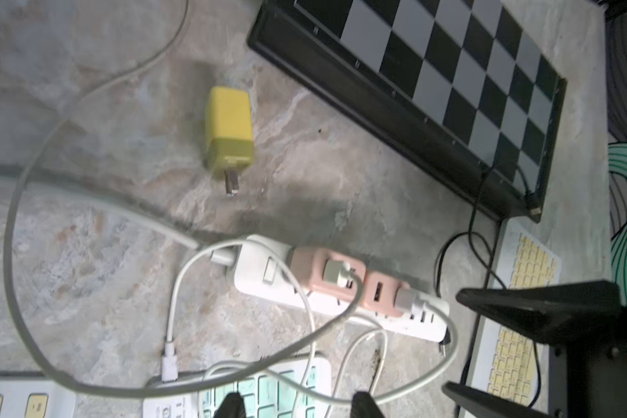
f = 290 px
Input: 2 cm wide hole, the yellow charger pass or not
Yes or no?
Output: no
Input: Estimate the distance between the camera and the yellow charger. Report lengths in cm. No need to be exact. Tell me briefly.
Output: Around 18 cm.
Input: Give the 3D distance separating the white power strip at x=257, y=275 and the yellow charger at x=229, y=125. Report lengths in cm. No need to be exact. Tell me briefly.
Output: Roughly 10 cm in a straight line.
